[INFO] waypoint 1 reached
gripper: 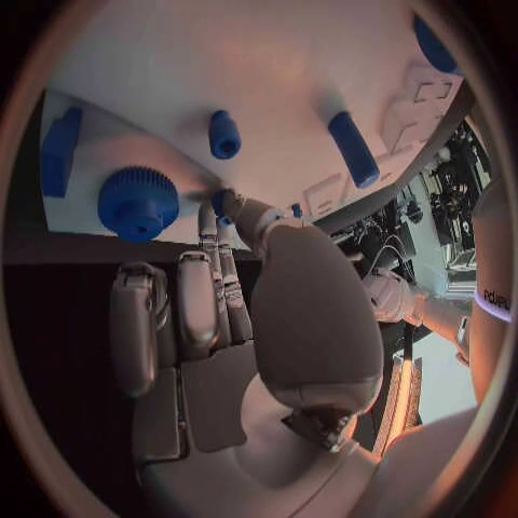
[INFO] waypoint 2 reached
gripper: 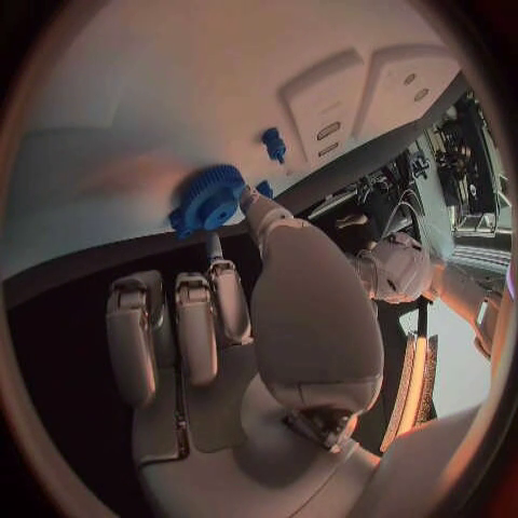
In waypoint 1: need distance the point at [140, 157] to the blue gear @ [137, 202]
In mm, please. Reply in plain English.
The actual distance between the point at [140, 157] and the blue gear @ [137, 202] is close to 24 mm.
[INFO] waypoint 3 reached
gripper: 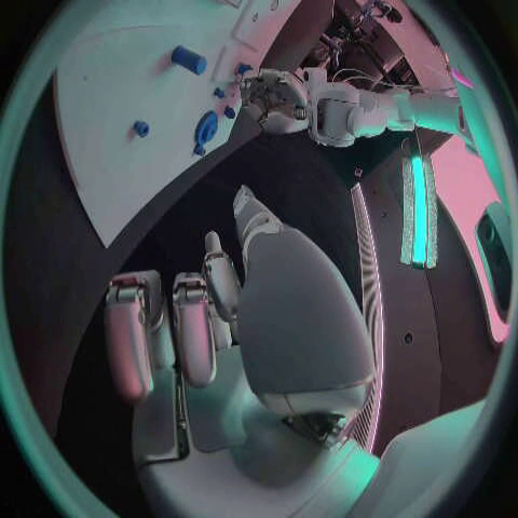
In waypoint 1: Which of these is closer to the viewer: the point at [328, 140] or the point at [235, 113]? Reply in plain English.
In the comparison between the point at [328, 140] and the point at [235, 113], the closer to the camera is the point at [235, 113].
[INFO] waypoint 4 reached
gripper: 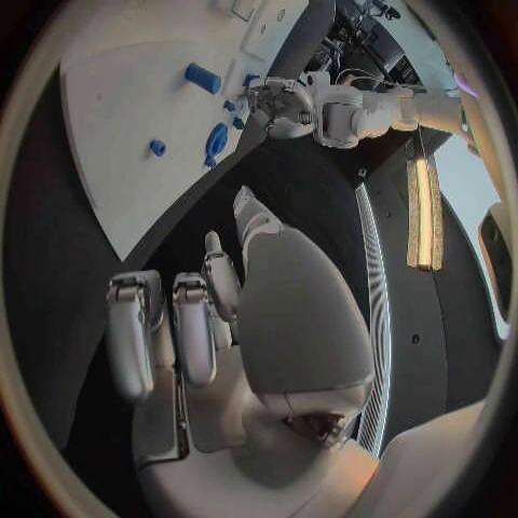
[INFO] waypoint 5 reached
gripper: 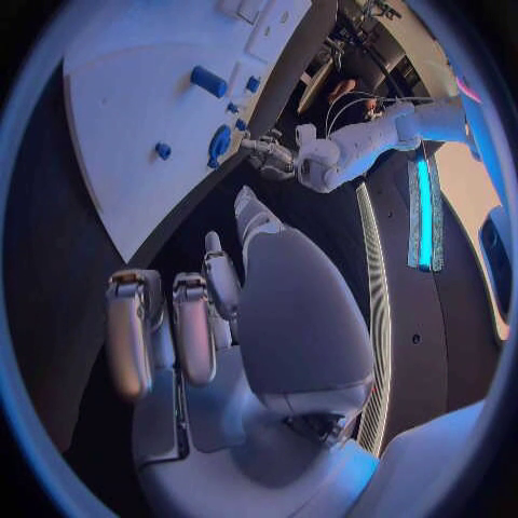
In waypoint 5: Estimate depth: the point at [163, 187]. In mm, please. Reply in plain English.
Looking through the camera, the point at [163, 187] is about 190 mm away.
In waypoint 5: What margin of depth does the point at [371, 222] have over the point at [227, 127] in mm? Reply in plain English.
Behind the point at [227, 127], at a greater camera distance, sits the point at [371, 222], by 1622 mm.
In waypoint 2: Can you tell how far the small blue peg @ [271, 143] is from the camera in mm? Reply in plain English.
The depth of the small blue peg @ [271, 143] is 99 mm.
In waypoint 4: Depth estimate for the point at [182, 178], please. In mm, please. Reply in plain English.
Looking through the camera, the point at [182, 178] is about 245 mm away.
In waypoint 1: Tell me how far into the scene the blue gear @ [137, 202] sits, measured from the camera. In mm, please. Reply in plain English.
In camera coordinates, the blue gear @ [137, 202] has a depth of 74 mm.
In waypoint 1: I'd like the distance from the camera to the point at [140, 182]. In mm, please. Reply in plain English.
The camera depth at the point at [140, 182] is 70 mm.
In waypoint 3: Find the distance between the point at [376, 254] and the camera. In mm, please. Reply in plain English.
The camera depth at the point at [376, 254] is 1562 mm.
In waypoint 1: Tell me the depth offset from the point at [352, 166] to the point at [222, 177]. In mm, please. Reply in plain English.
Relative to the camera, the point at [222, 177] is deeper than the point at [352, 166] by 37 mm.
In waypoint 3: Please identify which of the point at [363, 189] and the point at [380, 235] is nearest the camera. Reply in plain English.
The point at [363, 189] and the point at [380, 235] differ in depth, and the closer of them is the point at [380, 235].
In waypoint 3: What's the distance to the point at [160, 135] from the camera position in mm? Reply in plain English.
The distance from the camera to the point at [160, 135] is 156 mm.
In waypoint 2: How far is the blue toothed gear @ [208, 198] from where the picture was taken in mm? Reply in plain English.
The distance between the camera and the blue toothed gear @ [208, 198] comes out to 117 mm.
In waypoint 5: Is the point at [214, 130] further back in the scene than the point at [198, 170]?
no
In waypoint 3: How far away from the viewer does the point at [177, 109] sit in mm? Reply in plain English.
The camera is separated from the point at [177, 109] by 150 mm.
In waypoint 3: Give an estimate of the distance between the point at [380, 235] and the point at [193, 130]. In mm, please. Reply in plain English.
The Euclidean distance from the point at [380, 235] to the point at [193, 130] measures 2340 mm.
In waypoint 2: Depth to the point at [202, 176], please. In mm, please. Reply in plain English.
The range from the camera to the point at [202, 176] is 106 mm.
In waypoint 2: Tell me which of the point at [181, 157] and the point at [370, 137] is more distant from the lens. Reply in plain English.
From the camera's viewpoint, the farther of the point at [181, 157] and the point at [370, 137] is the point at [370, 137].
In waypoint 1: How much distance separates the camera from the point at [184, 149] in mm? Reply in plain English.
Relative to the camera, the point at [184, 149] sits at a depth of 70 mm.
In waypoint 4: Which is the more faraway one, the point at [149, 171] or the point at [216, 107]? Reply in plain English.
Between the point at [149, 171] and the point at [216, 107], the greater distance from the camera belongs to the point at [216, 107].
